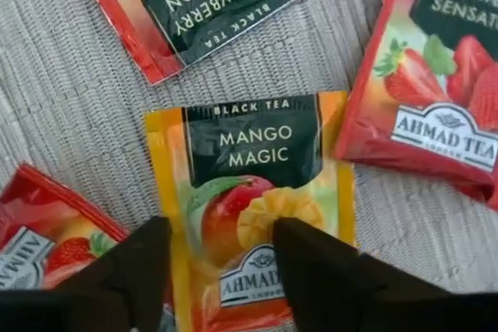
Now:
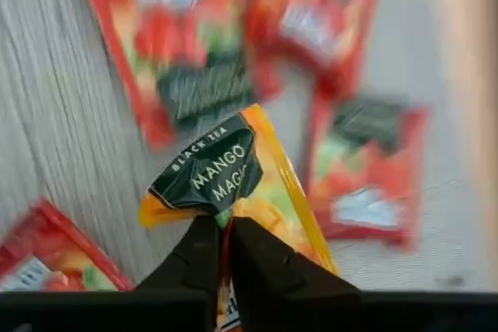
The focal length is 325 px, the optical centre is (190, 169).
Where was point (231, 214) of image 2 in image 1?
moved
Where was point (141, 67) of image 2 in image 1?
out of view
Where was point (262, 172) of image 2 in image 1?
moved
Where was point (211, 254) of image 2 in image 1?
on the gripper
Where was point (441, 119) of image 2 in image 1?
out of view
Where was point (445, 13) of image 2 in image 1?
out of view
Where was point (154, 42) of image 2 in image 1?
out of view
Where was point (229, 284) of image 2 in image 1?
on the gripper
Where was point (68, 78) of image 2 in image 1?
out of view
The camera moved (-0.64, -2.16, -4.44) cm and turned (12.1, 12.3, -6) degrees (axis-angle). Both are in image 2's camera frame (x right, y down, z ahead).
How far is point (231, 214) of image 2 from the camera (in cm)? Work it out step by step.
In image 1: it moved, so can't triangulate
Estimated depth ≈ 10.2 cm
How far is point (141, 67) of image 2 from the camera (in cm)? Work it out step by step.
In image 1: out of view, so can't triangulate
Estimated depth ≈ 12.9 cm
